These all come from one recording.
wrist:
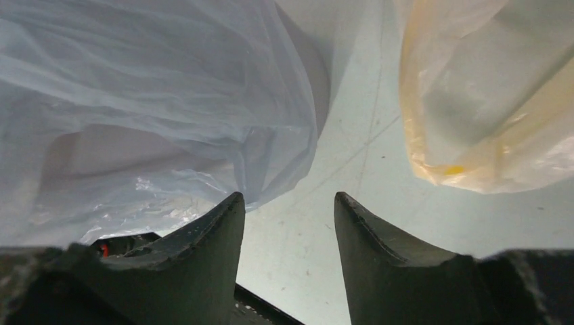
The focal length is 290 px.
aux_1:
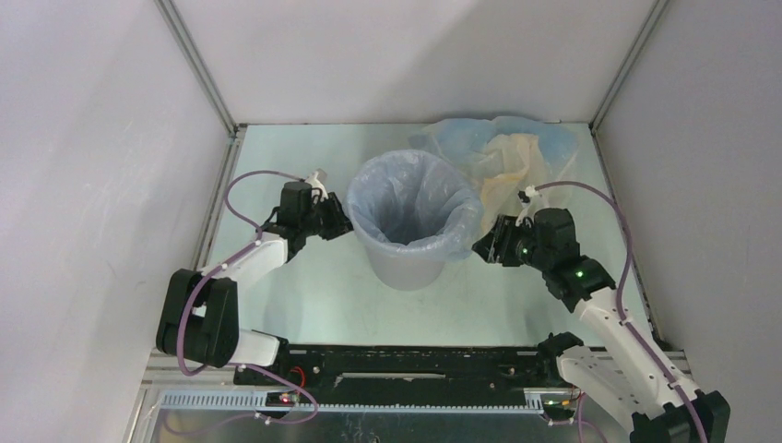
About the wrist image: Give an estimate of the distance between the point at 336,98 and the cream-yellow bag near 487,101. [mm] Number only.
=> 133
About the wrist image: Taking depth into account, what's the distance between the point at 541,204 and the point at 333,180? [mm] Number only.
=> 170
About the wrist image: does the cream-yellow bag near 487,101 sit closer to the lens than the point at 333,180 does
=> Yes.
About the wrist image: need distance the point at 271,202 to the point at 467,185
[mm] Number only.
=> 206
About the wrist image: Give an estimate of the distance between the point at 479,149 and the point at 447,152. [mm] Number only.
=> 29
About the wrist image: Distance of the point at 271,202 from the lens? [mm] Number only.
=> 345
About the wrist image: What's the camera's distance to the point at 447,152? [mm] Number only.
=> 251
